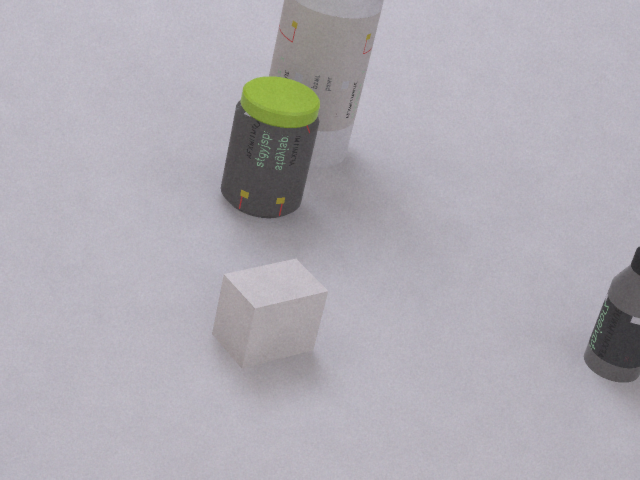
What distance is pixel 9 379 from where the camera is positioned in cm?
97.7

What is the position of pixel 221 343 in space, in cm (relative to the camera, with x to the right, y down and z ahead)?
(-7.5, 7.8, 105.8)

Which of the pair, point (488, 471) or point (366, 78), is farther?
point (366, 78)

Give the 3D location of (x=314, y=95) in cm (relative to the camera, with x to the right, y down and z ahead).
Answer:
(-0.5, -12.4, 119.8)

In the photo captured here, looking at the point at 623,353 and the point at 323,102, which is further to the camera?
the point at 323,102

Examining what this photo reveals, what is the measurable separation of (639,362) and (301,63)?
399 mm

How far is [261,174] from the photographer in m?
1.19

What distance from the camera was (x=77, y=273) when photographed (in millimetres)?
1097

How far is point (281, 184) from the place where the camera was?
1.20 meters

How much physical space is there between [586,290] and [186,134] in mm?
397

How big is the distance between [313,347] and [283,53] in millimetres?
318

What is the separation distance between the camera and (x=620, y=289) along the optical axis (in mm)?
1090

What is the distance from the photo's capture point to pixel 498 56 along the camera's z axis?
5.295 feet

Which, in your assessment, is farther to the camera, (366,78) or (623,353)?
(366,78)

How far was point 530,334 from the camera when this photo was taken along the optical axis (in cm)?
115.3

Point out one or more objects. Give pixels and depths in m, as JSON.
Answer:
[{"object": "jar", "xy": [270, 147], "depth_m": 1.175}]

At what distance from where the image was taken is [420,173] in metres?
1.34

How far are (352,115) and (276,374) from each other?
1.135 feet
